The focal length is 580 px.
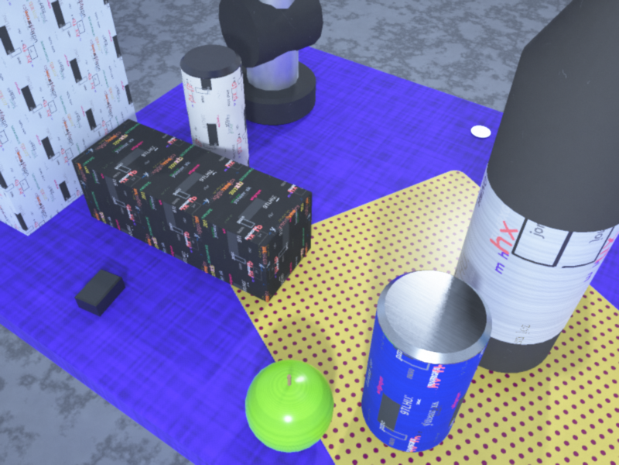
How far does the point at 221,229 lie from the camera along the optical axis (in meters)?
0.447

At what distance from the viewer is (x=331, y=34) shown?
2.455 meters

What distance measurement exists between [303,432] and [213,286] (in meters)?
0.173

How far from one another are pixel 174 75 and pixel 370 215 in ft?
6.058

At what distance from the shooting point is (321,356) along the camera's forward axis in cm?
44.8

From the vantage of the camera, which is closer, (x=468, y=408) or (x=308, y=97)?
(x=468, y=408)

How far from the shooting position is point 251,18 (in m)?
0.566

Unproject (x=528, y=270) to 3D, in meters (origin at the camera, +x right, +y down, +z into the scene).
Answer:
(0.136, 0.024, 0.359)

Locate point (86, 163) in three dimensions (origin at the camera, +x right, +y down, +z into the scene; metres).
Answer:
(-0.192, -0.060, 0.496)

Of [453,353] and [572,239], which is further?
[572,239]

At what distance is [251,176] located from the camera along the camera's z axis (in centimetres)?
48.8

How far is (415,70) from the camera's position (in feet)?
7.430

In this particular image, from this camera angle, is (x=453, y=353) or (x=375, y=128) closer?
(x=453, y=353)

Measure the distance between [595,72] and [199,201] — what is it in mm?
300

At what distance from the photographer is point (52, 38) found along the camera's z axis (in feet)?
1.554

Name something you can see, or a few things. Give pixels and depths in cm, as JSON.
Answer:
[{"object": "block", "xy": [100, 292], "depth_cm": 46.9}, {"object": "can", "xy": [216, 101], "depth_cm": 50.1}, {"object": "box", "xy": [197, 206], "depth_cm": 46.1}]

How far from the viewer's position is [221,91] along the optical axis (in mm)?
496

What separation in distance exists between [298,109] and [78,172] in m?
0.253
